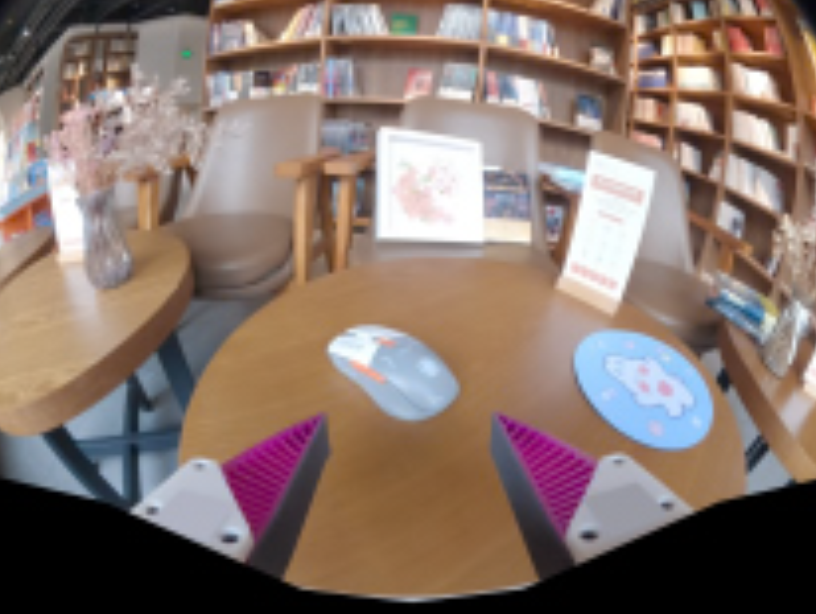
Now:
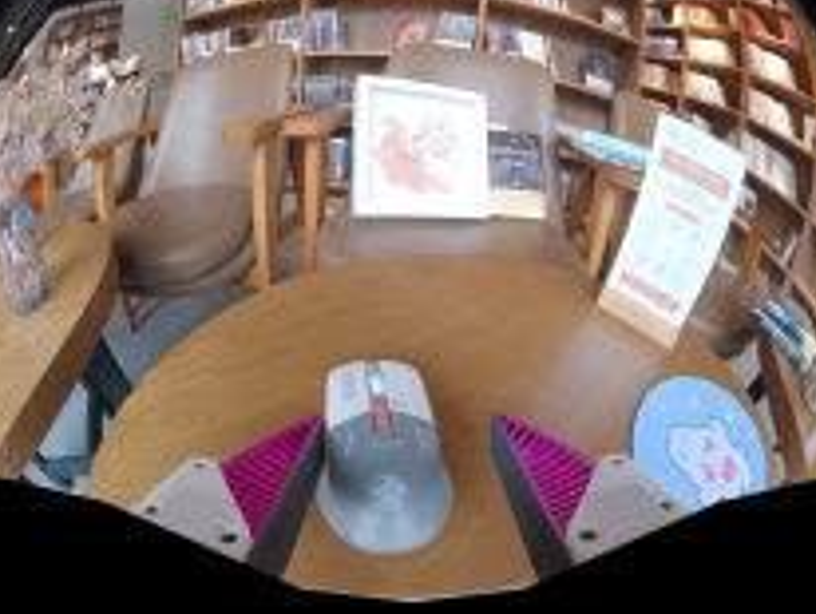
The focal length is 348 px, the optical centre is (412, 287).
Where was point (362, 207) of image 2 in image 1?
[383, 233]
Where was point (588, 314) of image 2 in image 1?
[551, 297]
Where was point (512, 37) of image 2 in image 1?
[509, 84]
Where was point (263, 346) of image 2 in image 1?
[333, 302]
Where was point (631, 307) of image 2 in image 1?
[582, 288]
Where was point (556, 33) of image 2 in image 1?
[549, 77]
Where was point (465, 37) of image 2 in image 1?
[466, 85]
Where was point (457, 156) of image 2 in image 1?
[458, 193]
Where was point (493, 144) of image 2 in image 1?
[488, 182]
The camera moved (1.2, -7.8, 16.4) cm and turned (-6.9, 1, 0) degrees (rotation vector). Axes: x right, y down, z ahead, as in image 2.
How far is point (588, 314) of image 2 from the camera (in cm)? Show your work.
Same point in image 1: (551, 297)
Lens distortion: too large to triangulate
Estimated depth ≈ 32.3 cm
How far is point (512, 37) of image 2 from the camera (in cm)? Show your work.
Same point in image 1: (509, 84)
Lens distortion: too large to triangulate
Estimated depth ≈ 127.8 cm
